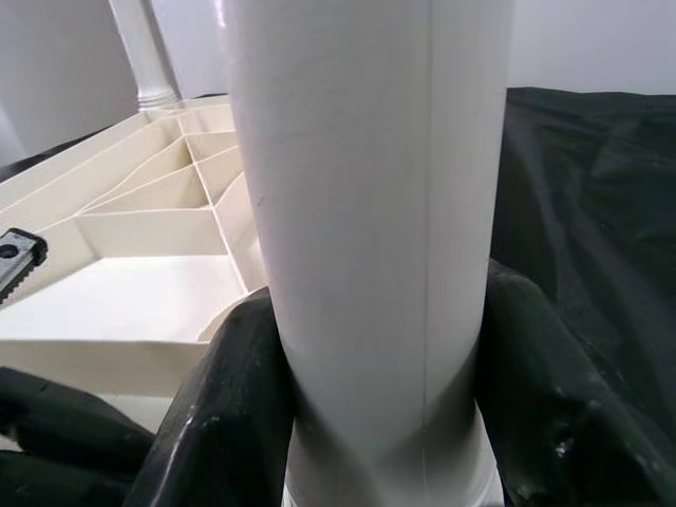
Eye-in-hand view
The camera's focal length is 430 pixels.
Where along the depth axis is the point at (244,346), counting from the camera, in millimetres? It's about 64 mm away.
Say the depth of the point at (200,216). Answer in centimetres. 25.7 cm from the camera.
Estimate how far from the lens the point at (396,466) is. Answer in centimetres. Its depth is about 6.9 cm.
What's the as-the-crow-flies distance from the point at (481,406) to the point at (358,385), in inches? That's roughly 1.0 in.
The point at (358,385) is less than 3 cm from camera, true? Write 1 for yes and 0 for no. 0
